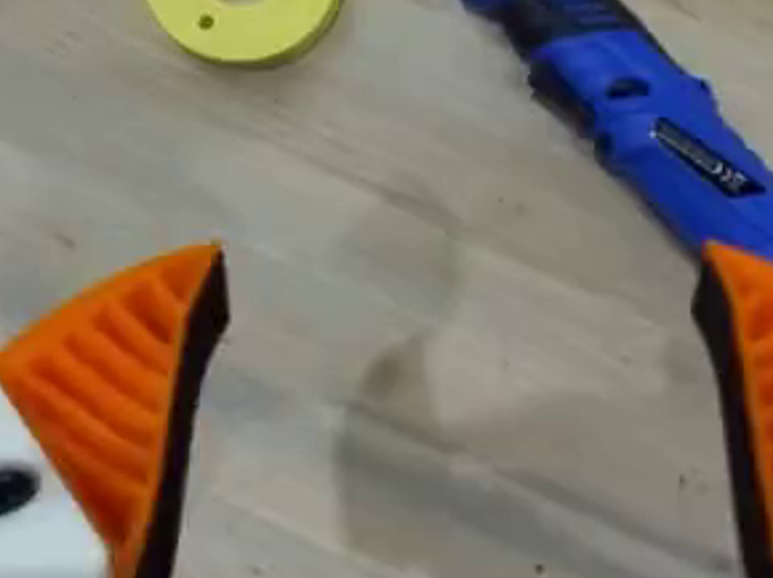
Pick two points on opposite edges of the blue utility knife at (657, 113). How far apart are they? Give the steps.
Actual size ~ 5.5 cm
Edge pixels: (602, 166), (697, 76)
Size in the image = sqrt((697 - 602)**2 + (166 - 76)**2) = 131 px
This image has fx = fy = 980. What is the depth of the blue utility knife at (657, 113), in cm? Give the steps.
Distance from the camera = focal length * actual size / size in the image = 980 * 5.5 / 131 = 41.1 cm
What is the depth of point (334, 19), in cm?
45.2
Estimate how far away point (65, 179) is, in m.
0.439
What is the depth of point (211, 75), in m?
0.448
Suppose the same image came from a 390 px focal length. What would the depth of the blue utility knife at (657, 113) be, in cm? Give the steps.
Distance from the camera = focal length * actual size / size in the image = 390 * 5.5 / 131 = 16.4 cm
